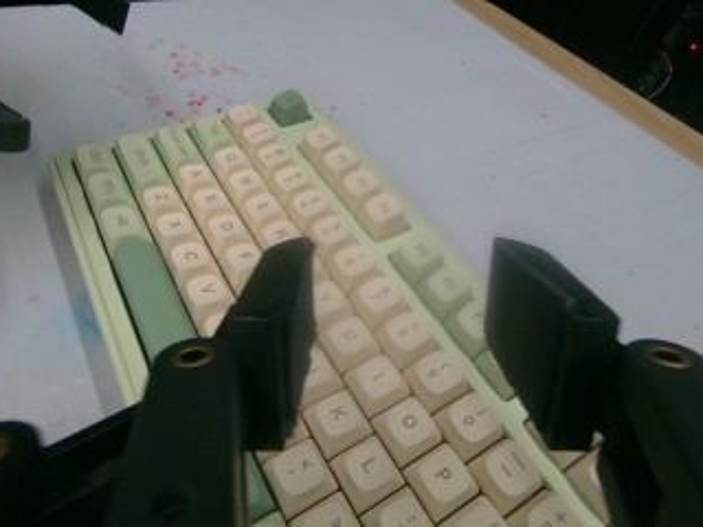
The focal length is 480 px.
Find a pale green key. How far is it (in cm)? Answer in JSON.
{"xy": [152, 297], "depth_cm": 17.8}
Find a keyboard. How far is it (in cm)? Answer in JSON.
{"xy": [414, 451], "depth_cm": 15.1}
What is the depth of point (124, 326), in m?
0.174
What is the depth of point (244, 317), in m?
0.071
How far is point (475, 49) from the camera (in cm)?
43.7
